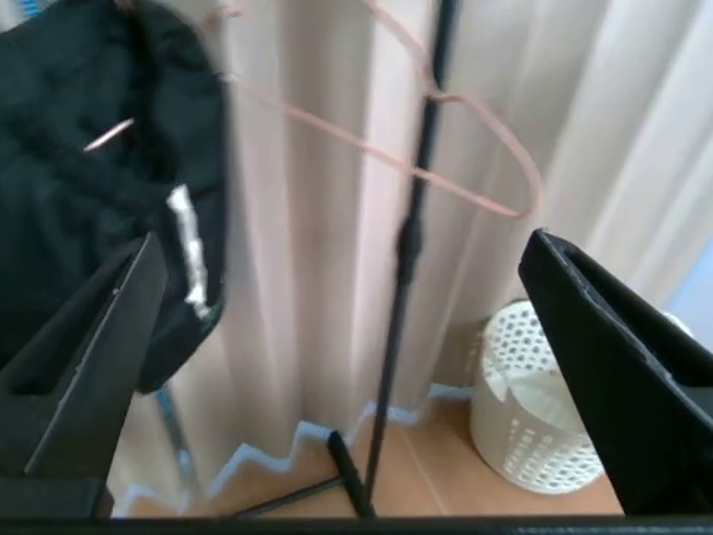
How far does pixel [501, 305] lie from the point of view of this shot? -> about 1.223 m
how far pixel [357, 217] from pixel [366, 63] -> about 0.243 m
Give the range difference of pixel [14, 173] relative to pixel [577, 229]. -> about -0.795 m
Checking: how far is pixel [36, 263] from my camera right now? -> about 0.339 m
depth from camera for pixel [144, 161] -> about 0.441 m
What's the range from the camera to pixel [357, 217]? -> about 0.793 m
